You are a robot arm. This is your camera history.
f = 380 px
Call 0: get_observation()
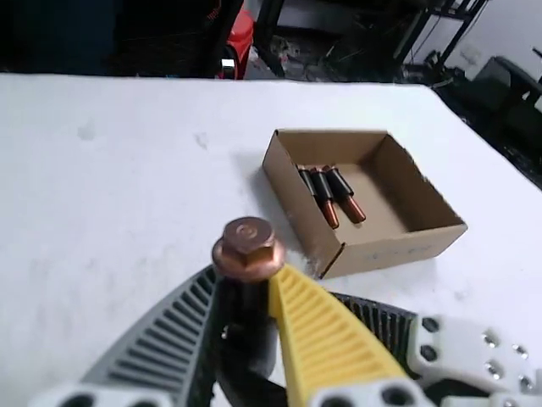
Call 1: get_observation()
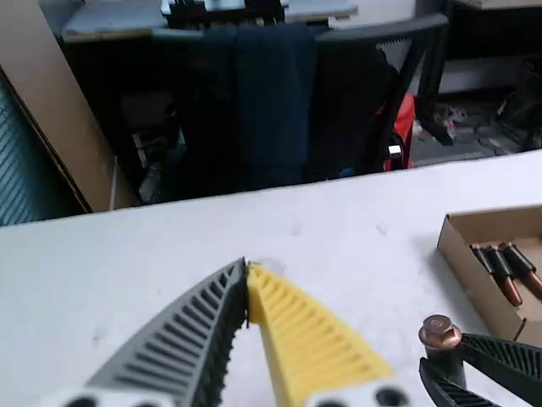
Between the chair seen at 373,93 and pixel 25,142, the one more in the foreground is the chair seen at 373,93.
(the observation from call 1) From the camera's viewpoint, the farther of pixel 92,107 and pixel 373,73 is pixel 92,107.
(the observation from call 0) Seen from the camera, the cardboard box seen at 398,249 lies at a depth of 34.1 centimeters.
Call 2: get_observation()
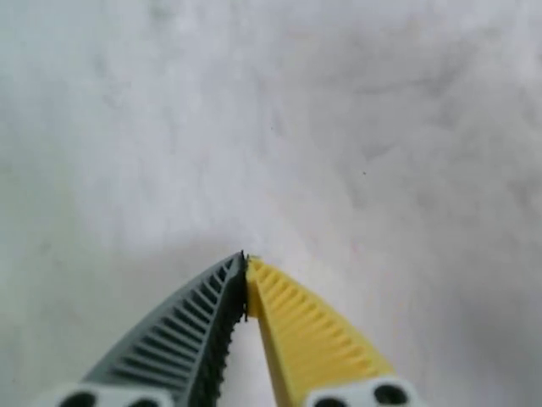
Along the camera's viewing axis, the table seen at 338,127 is 15.0 centimeters out.
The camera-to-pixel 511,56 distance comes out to 14.9 centimeters.
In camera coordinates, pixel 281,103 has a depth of 15.3 centimeters.
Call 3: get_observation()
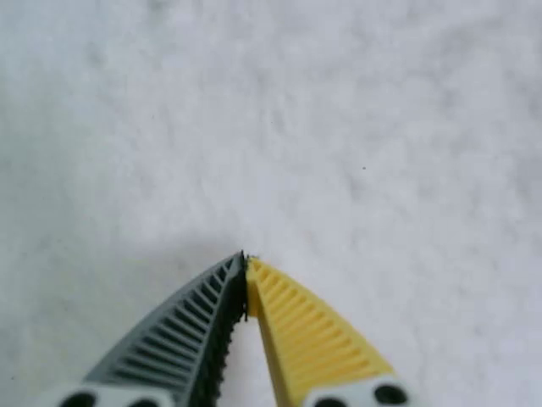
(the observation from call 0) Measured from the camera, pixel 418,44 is 307.3 centimeters away.
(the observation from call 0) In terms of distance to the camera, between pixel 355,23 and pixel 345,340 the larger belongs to pixel 355,23.
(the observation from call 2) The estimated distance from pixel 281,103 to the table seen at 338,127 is 2.5 centimeters.
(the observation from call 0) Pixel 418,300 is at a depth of 34.7 centimeters.
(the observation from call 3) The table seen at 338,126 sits 14.9 centimeters from the camera.
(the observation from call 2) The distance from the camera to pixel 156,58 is 16.0 centimeters.
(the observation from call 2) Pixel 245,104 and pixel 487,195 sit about 9.8 centimeters from each other.
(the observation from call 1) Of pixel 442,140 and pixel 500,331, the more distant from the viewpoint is pixel 442,140.
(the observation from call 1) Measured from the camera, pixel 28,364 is 35.9 centimeters away.
